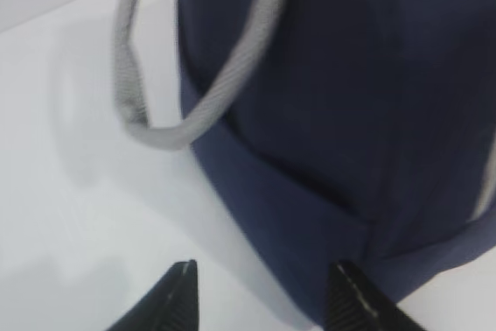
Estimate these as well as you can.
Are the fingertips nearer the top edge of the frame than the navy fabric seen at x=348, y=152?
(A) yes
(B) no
(B) no
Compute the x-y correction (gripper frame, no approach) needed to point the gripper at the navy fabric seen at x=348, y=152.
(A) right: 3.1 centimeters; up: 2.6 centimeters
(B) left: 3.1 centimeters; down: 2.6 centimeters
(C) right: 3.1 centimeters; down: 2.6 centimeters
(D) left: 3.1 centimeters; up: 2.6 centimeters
(A) right: 3.1 centimeters; up: 2.6 centimeters
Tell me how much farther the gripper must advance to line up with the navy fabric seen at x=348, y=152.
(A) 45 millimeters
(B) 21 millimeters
(A) 45 millimeters
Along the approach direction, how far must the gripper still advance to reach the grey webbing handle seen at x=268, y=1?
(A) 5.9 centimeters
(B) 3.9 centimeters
(A) 5.9 centimeters
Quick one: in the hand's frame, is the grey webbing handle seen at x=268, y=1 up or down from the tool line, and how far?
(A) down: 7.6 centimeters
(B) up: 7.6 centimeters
(B) up: 7.6 centimeters
